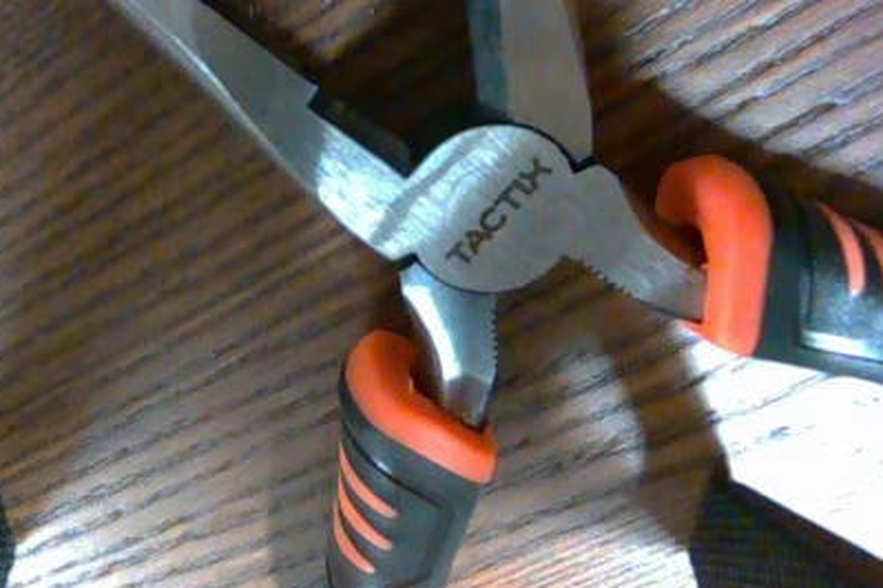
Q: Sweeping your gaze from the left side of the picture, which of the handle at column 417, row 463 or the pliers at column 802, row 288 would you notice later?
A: The pliers
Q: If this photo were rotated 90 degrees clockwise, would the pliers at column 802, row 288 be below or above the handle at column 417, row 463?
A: Below
